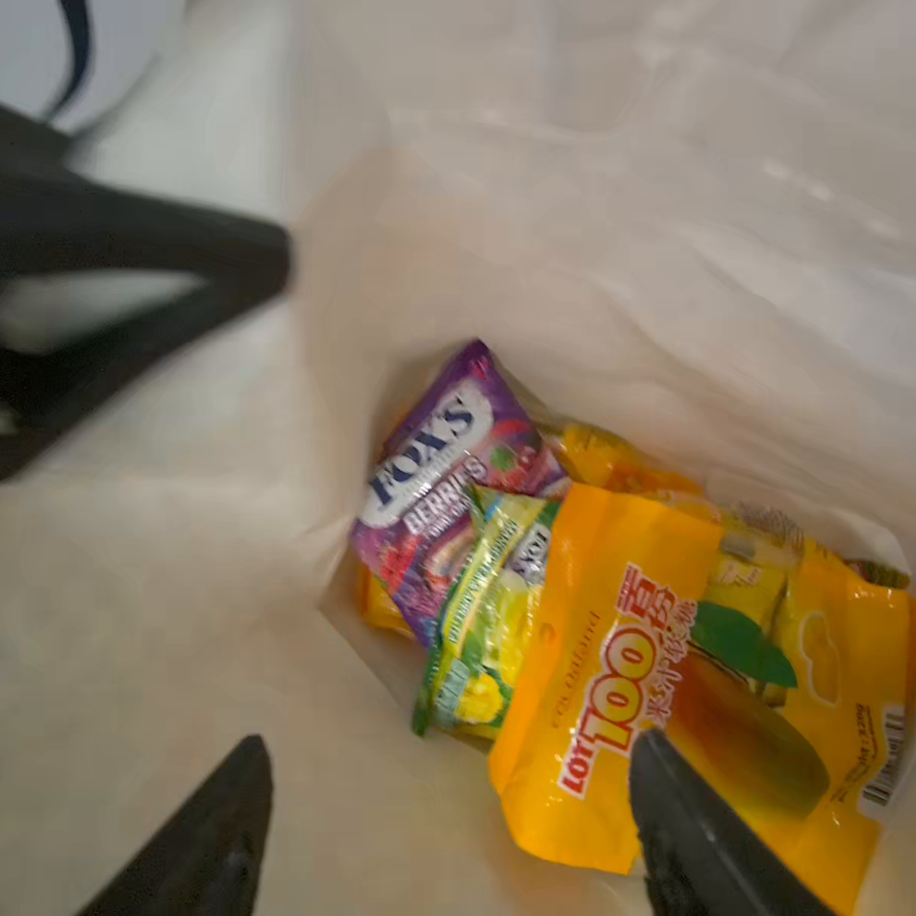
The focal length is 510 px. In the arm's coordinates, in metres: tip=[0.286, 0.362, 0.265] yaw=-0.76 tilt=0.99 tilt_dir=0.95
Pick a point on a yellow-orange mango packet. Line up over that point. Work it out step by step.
Yellow-orange mango packet: at (664, 659)
Going straight down, the gripper lands at: (517, 762)
Error right in the picture ≈ 0.062 m
Error up in the picture ≈ 0.033 m
Picture right, in the arm's axes = (cos(yaw), sin(yaw)) = (cos(-0.76), sin(-0.76)) = (0.725, -0.689)
Picture up, in the arm's axes = (-sin(yaw), cos(yaw)) = (0.689, 0.725)
Move = error right × picture right + error up × picture up = 0.062 × (0.725, -0.689) + 0.033 × (0.689, 0.725) = (0.068, -0.019) m
Goal = tip + move = (0.286, 0.362) + (0.068, -0.019) = (0.354, 0.343) m
Length of the move = √(0.068² + (-0.019)²) = 0.071 m
Lined up before moving (within 0.02 m)? 0.071 ≥ 0.02, so no
